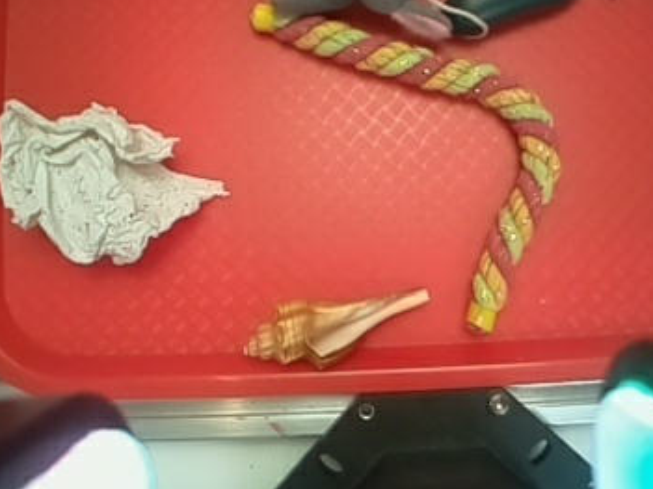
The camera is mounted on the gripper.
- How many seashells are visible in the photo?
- One seashell
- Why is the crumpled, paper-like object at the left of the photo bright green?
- The crumpled object is not bright green; it is a whitish colour.
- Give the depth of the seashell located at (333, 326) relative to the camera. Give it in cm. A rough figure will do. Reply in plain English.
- The seashell located at (333, 326) appears at a camera distance of 28 centimeters.
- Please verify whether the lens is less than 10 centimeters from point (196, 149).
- no
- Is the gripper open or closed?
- It is open
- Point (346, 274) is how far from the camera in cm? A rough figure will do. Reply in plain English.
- The distance from the camera to point (346, 274) is 30 centimeters.
